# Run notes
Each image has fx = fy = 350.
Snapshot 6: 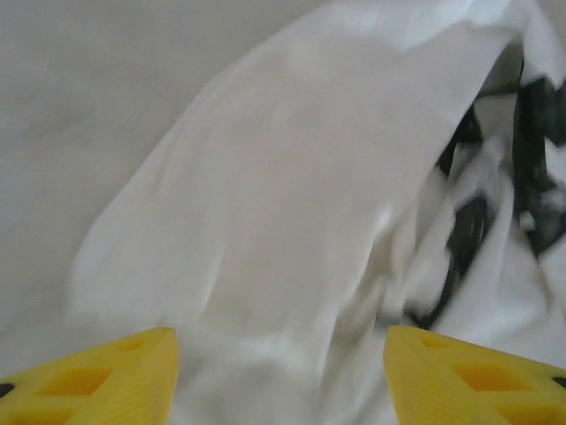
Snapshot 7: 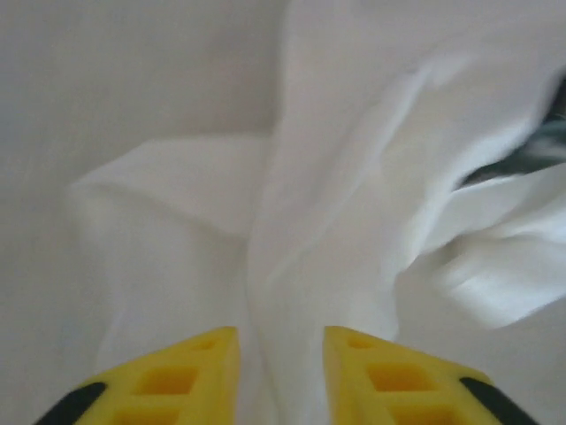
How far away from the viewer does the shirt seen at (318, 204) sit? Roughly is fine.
24cm
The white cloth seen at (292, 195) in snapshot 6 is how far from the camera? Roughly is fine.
24cm
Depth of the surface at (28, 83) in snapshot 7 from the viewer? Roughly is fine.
26cm
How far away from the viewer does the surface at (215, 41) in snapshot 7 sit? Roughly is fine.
28cm
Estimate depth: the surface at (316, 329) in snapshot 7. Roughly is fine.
22cm
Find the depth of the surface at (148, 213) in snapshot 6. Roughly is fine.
22cm
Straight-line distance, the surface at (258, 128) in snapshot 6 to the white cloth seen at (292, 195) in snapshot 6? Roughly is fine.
5cm
